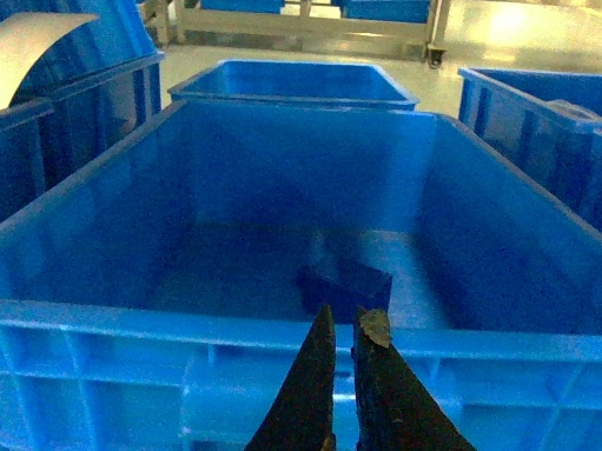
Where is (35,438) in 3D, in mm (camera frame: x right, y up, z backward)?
(-109, -88, -199)

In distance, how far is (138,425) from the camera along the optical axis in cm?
20.0

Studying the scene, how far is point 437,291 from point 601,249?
24.8 centimetres

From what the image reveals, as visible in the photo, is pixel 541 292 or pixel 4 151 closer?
pixel 541 292

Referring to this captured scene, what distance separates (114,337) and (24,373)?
39 mm

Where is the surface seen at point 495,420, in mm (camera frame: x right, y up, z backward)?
(80, -81, -196)

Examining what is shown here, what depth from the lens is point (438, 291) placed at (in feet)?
1.609

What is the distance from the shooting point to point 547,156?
615 millimetres

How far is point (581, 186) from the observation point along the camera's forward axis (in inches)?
21.22

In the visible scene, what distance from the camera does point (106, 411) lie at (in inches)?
7.74

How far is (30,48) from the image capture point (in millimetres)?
485

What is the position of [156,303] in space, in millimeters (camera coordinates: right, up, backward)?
(-136, -74, -452)

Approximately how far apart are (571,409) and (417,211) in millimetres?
406

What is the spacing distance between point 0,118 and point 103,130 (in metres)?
0.262

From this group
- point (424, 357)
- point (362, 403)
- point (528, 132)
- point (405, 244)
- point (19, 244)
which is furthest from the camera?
point (528, 132)

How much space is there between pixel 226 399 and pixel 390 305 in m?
0.323

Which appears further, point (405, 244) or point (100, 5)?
point (100, 5)

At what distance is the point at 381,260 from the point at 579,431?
0.352 meters

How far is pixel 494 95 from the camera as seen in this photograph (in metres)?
0.792

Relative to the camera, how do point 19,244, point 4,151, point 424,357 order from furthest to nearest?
point 4,151 → point 19,244 → point 424,357

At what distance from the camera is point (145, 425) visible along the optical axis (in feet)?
0.657

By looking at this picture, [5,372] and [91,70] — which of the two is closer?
[5,372]

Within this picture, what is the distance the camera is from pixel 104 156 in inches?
13.68
